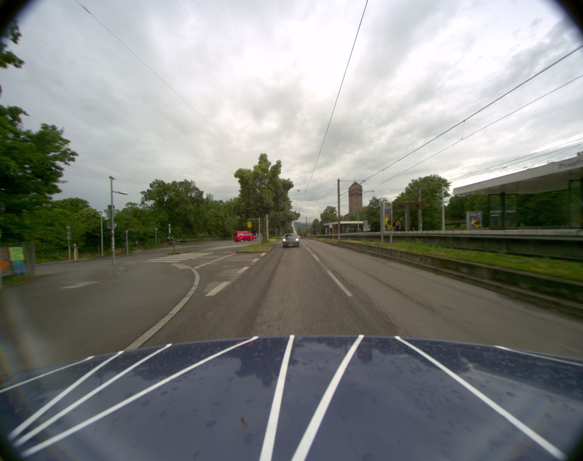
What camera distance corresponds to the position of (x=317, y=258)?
11999mm

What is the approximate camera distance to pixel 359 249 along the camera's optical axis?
14607 mm

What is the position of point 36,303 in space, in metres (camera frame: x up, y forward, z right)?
(-1.83, 5.32, -6.66)

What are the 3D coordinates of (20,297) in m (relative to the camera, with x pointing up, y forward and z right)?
(-1.90, 6.01, -8.00)

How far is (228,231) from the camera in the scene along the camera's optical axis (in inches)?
2656

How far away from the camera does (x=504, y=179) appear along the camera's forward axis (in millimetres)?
9945

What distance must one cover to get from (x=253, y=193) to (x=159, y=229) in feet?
72.5

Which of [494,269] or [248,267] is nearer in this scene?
[494,269]

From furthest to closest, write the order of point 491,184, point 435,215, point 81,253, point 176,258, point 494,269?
point 435,215
point 81,253
point 176,258
point 491,184
point 494,269

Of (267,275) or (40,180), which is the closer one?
(267,275)

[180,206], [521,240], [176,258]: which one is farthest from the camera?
[180,206]

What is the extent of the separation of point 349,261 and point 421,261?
3.49m

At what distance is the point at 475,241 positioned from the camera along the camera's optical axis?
1185 centimetres

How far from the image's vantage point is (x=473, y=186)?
38.3 feet

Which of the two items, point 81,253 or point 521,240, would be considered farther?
point 81,253

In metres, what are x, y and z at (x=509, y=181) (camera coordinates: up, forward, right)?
(2.42, 9.72, 10.31)

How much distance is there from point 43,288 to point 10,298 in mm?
1129

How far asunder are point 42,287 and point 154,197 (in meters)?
33.6

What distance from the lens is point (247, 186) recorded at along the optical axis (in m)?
23.4

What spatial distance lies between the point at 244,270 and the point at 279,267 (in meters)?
1.64

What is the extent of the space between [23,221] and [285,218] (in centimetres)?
4889

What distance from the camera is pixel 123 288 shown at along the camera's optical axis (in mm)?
6580

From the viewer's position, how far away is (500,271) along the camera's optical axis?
5201 millimetres
